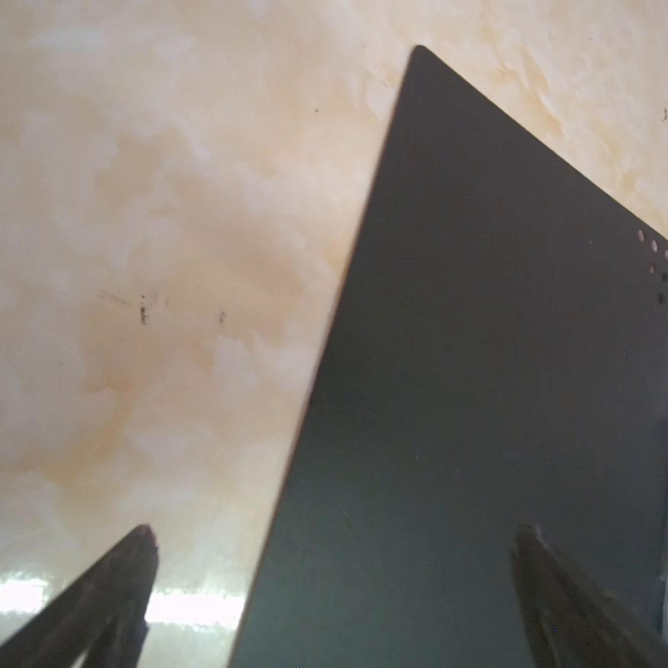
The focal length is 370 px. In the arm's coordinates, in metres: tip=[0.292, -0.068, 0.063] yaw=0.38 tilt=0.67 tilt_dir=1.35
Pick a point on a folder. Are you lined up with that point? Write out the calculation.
Folder: at (498, 399)
Going straight down, the gripper lands at: (270, 486)
Offset right in the picture ≈ 0.116 m
Offset up in the picture ≈ 0.027 m
Picture right, in the arm's axes = (cos(yaw), sin(yaw)) = (cos(0.38), sin(0.38)) = (0.929, 0.371)
Picture up, in the arm's axes = (-sin(yaw), cos(yaw)) = (-0.371, 0.929)
Move = offset right × picture right + offset up × picture up = 0.116 × (0.929, 0.371) + 0.027 × (-0.371, 0.929) = (0.098, 0.068) m
Target = tip + move = (0.292, -0.068) + (0.098, 0.068) = (0.390, 0.000) m
Distance to move = √(0.098² + 0.068²) = 0.119 m
Lined up (within 0.02 m)? 0.119 ≥ 0.02, so no
